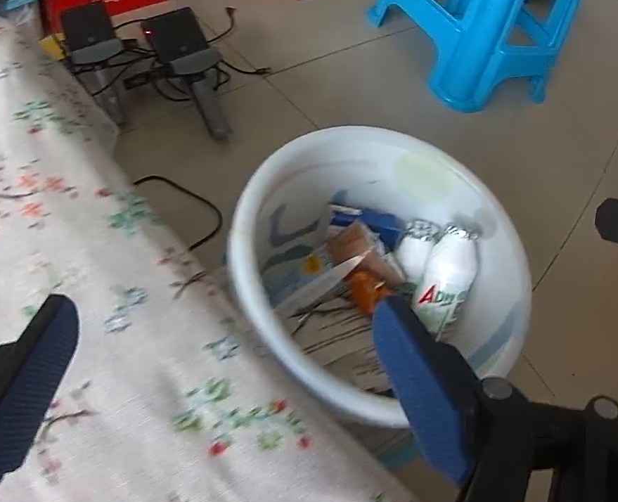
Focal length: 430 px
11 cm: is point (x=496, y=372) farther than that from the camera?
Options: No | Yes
Yes
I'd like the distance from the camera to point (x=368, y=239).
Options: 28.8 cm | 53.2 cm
28.8 cm
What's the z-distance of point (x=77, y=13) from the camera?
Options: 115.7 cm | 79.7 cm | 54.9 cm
54.9 cm
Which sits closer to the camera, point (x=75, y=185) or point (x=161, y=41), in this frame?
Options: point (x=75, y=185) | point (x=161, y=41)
point (x=75, y=185)
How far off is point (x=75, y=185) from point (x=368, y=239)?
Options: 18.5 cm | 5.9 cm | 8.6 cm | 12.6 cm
18.5 cm
